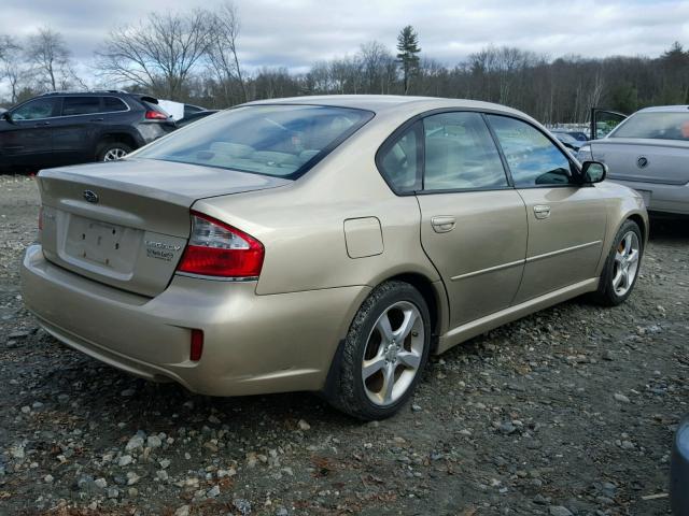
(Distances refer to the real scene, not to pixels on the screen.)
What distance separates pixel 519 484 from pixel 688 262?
5.05 metres

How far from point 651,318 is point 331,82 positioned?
2624 inches

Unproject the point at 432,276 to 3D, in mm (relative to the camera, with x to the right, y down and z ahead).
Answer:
(427, 92, 3068)

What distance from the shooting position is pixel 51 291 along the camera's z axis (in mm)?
2789

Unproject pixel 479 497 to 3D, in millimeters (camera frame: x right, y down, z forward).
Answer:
(528, 936, 2467)

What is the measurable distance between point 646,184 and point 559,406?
4843 mm

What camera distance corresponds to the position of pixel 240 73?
2090 inches

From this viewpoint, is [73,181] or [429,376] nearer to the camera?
[73,181]

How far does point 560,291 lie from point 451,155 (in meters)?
1.41

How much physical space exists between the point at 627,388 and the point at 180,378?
2.47 m

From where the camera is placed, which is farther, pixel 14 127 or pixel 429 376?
pixel 14 127

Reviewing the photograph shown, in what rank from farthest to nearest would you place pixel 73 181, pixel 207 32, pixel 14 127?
pixel 207 32 > pixel 14 127 > pixel 73 181

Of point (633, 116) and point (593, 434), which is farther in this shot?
point (633, 116)

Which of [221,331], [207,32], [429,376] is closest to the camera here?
[221,331]

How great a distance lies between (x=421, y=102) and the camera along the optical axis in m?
3.37

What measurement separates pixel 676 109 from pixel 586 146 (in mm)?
1426

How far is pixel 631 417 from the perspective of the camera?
316 centimetres

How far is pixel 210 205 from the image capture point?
7.72ft

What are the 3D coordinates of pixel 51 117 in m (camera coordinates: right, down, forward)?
(-5.28, -2.53, 11.35)

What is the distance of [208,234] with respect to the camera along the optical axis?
2363 mm

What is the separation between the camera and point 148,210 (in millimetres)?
2453

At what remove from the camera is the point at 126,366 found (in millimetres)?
2543

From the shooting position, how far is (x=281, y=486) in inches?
97.3
